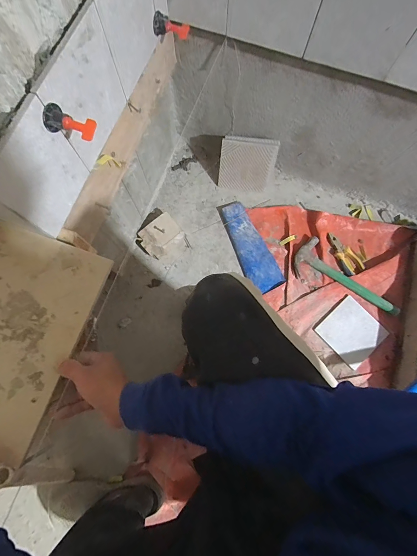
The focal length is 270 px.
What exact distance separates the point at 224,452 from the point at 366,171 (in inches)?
30.34

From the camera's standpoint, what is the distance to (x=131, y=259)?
2.738ft

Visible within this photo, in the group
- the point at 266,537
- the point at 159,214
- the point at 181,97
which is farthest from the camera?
the point at 159,214

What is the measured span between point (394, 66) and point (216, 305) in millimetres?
524

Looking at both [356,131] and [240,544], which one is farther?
[356,131]

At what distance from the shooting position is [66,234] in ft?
1.406

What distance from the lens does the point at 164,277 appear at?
0.808 m

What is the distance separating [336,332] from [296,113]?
0.576 metres

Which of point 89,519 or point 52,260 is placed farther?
point 89,519

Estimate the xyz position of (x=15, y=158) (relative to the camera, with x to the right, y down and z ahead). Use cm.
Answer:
(-21.8, -13.6, 31.0)

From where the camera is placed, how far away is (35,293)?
1.315ft

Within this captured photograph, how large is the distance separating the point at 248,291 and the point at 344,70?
0.468m

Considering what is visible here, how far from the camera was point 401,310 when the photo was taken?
748 millimetres

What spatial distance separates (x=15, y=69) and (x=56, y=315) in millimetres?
299

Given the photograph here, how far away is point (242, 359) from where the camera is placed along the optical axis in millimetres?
316

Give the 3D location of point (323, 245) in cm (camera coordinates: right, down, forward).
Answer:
(33.9, -9.4, 80.7)

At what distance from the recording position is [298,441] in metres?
0.288

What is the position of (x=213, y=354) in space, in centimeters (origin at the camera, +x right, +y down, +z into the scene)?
(0.6, 8.9, 32.0)

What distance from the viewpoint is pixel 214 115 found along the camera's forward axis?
0.737 metres

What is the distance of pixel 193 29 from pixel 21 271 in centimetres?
56.4

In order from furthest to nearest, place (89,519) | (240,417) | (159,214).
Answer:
(159,214) > (89,519) > (240,417)

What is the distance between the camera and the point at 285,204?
2.826 ft
